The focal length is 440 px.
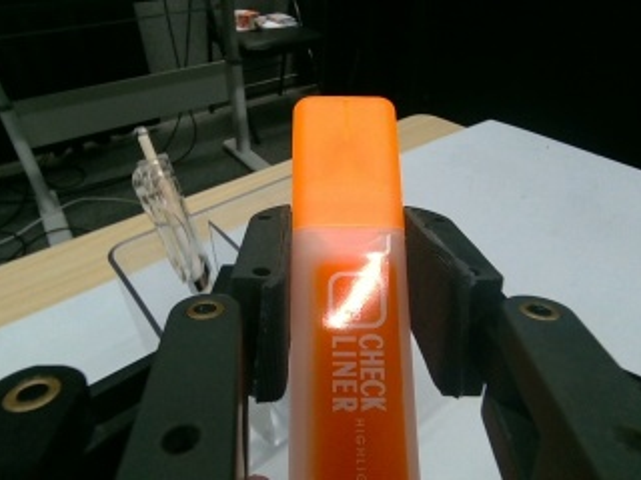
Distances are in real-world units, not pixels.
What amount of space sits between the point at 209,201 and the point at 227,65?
1394mm

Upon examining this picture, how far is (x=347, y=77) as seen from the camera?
142.9 cm

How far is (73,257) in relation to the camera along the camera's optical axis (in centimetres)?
34.9

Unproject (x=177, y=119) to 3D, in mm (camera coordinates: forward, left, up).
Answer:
(2198, 729, 617)

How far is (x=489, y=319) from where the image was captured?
0.257 feet

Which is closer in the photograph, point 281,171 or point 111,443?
point 111,443

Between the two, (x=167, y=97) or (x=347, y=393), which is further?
(x=167, y=97)

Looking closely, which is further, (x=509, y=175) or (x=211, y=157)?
(x=211, y=157)

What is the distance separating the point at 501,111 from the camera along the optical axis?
112.2 cm

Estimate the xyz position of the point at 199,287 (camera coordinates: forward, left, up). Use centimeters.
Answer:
(17.7, 4.9, -1.9)

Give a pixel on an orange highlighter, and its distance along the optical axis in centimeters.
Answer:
(347, 301), 8.9 centimeters

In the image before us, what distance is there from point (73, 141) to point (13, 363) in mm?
1904

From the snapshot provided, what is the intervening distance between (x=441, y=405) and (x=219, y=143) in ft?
6.401

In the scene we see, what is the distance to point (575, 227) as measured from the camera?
14.01 inches

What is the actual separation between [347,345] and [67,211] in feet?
5.721

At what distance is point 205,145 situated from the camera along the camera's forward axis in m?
2.009

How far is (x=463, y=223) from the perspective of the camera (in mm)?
358

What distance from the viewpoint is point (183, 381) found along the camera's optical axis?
5.7cm
